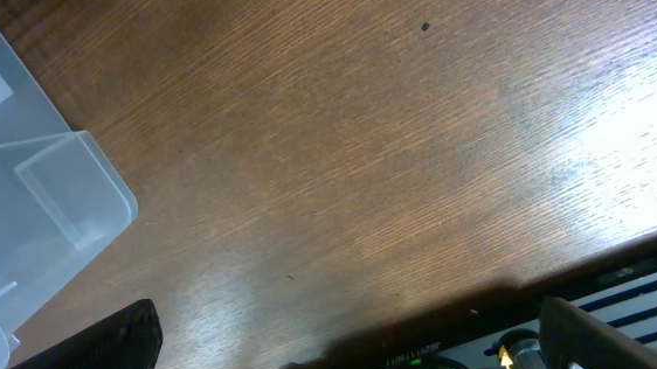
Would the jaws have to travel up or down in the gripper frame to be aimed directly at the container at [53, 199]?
Down.
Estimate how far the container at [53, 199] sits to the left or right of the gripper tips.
Left by 22.3 cm.
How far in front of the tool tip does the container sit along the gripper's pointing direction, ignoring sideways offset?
18.4 cm.
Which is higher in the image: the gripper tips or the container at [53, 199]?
The container at [53, 199].
